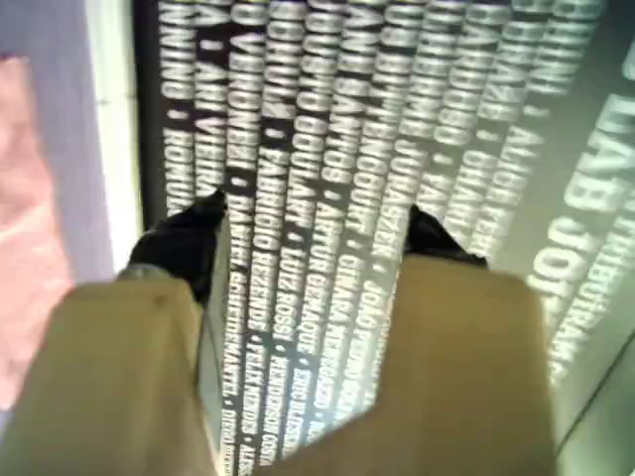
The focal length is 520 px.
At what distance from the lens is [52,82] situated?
36.0 cm

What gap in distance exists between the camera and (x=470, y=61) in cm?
29.6

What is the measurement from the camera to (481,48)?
290 millimetres

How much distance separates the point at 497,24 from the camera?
0.281 metres
